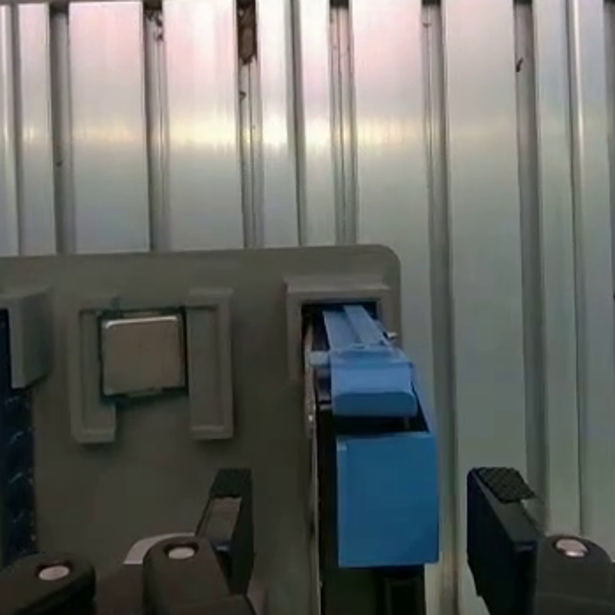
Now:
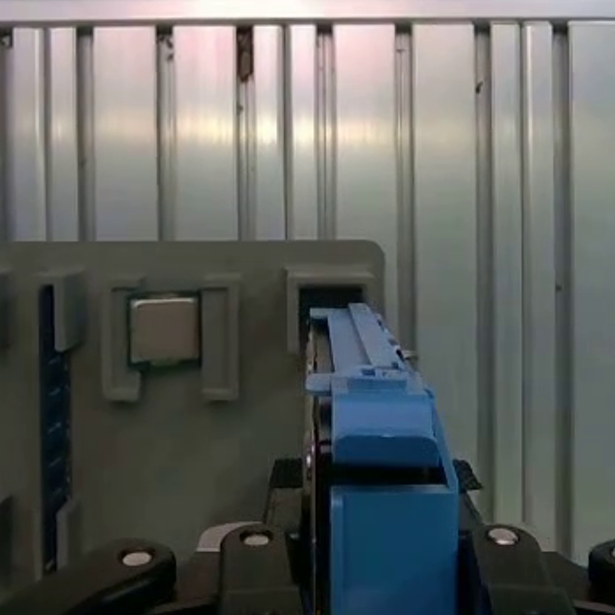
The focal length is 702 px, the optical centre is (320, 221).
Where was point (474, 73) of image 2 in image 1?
[514, 48]
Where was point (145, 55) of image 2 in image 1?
[130, 35]
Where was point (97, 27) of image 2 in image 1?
[74, 2]
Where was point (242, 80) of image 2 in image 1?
[244, 62]
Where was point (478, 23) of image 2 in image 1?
out of view
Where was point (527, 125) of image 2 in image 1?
[577, 108]
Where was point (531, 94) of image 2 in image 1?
[580, 71]
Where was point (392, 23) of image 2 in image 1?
out of view
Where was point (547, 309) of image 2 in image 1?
[604, 321]
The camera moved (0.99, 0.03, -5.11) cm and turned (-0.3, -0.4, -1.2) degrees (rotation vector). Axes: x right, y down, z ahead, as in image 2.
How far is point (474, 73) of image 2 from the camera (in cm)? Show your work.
Match in image 1: (514, 48)
Lens distortion: small
With the camera's turn undone = (514, 48) rotated by (0.3, 0.4, 1.2) degrees = (523, 48)
Parallax in x = 523 − 474 = 49 px
Pixels from centre = 523 − 320 = 203 px
Depth = (focal length × move right − pixels from centre × move ahead) ÷ parallax = (702 × 0.99 − 203 × (-5.11)) ÷ 49 = (694.98 − (-1037.33)) ÷ 49 = 1732.31 ÷ 49 = 35.4 cm
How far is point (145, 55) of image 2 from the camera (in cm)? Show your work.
Match in image 1: (130, 35)
Lens distortion: small
With the camera's turn undone = (130, 35) rotated by (0.3, 0.4, 1.2) degrees = (139, 28)
Parallax in y = 28 − 55 = -27 px
Pixels from centre = 28 − 221 = -193 px
Depth = (focal length × move down − pixels from centre × move ahead) ÷ parallax = (702 × 0.03 − (-193) × (-5.11)) ÷ (-27) = (21.06 − 986.23) ÷ (-27) = -965.17 ÷ (-27) = 35.7 cm
